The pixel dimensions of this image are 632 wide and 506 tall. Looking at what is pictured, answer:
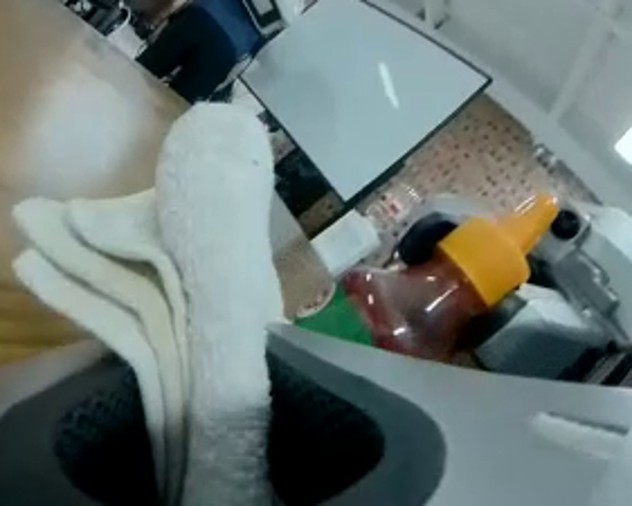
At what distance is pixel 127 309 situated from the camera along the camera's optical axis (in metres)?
0.080

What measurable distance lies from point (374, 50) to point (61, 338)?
2004 millimetres

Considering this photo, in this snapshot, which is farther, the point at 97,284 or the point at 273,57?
the point at 273,57

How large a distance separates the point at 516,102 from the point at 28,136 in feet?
12.756

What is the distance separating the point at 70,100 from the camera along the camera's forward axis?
20.5 centimetres

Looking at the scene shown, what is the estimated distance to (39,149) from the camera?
14.8 centimetres

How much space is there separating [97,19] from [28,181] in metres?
3.269

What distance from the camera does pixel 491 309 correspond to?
0.124 metres

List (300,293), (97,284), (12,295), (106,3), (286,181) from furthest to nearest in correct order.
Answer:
1. (286,181)
2. (106,3)
3. (300,293)
4. (12,295)
5. (97,284)

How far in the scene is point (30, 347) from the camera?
100 mm

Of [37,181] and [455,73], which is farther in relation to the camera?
[455,73]

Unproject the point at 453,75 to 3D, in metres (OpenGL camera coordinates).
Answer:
(0.715, 0.814, -1.542)

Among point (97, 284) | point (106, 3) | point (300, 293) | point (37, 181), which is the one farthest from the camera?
point (106, 3)

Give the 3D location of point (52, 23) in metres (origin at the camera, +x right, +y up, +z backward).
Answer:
(-0.277, 0.243, -0.235)

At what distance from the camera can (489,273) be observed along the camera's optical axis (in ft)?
0.406

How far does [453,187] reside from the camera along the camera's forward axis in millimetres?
3131

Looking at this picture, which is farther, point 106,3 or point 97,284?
point 106,3

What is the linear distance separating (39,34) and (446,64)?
5.906 feet

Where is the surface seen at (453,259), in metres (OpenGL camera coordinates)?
(0.049, -0.004, -0.128)

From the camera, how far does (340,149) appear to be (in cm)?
165.3

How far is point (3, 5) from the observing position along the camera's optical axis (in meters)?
0.160

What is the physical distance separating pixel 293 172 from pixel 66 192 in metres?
3.079

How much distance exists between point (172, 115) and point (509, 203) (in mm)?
3228
